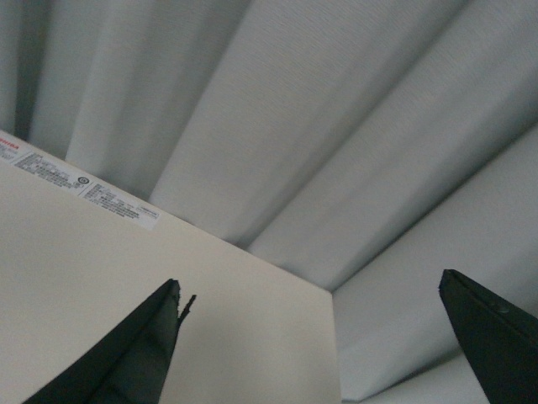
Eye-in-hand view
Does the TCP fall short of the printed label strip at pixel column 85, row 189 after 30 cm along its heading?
No
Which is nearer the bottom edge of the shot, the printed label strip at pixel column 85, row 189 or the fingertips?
The fingertips are nearer the bottom of the shot than the printed label strip at pixel column 85, row 189.
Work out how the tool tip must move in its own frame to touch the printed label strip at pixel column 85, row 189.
It's 15.8 cm left, 5.4 cm down and 16.3 cm forward in the gripper's frame.
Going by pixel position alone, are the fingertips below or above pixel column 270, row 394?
The fingertips appear above pixel column 270, row 394 in the photo.
